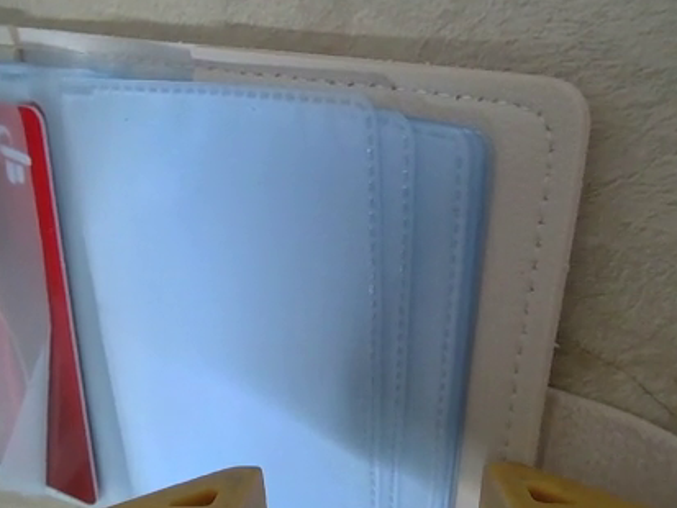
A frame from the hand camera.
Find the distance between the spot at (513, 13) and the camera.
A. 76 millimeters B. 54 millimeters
A. 76 millimeters
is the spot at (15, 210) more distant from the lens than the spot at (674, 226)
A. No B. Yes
B. Yes
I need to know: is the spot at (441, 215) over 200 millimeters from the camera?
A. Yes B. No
B. No
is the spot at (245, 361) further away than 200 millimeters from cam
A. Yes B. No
B. No
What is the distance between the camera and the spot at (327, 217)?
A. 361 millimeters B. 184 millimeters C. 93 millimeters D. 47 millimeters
C. 93 millimeters
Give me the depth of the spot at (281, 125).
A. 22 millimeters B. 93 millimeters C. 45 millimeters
B. 93 millimeters
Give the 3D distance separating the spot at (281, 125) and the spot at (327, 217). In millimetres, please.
15 millimeters
